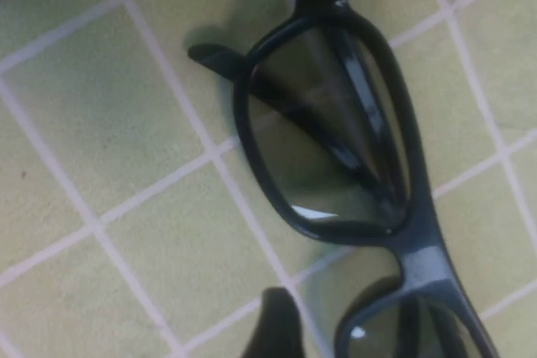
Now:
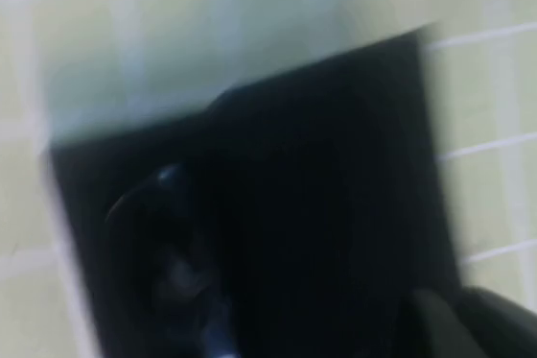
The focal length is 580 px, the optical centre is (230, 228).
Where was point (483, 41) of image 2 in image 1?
out of view
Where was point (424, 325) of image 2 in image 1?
on the gripper
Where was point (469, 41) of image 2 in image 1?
out of view
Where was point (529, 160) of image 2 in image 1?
out of view
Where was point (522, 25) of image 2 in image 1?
out of view
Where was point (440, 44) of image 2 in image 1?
out of view
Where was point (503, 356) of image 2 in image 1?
on the gripper
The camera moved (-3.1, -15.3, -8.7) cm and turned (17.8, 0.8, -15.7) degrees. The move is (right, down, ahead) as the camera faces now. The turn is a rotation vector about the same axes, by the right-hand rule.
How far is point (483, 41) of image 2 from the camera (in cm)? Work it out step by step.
Same point in image 1: out of view, so can't triangulate
Depth by eye: about 26.8 cm
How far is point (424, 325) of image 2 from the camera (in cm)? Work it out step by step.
Same point in image 1: it moves with the camera, so can't triangulate
Depth by eye: about 10.1 cm
